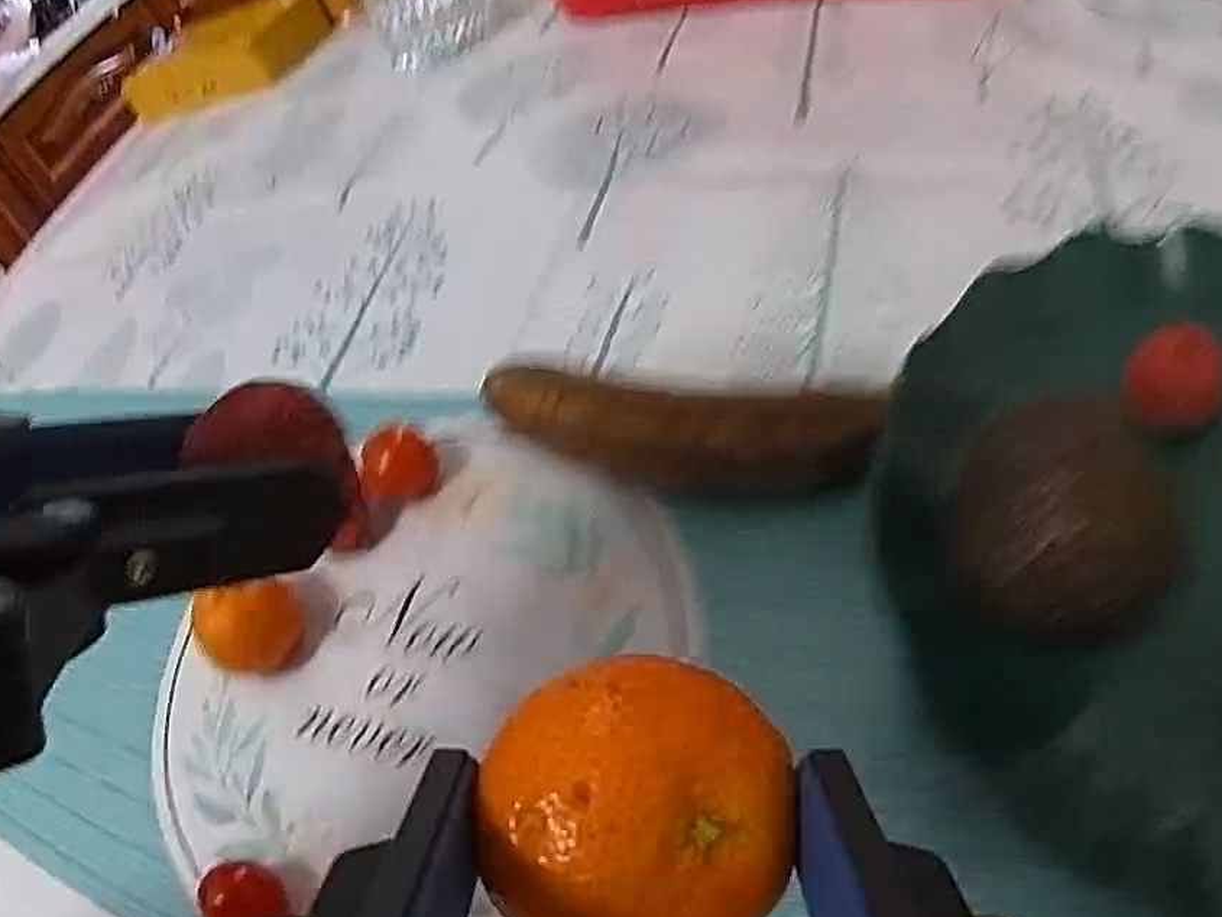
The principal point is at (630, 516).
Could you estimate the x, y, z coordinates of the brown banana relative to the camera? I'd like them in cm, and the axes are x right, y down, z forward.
(3.5, -2.8, 25.2)
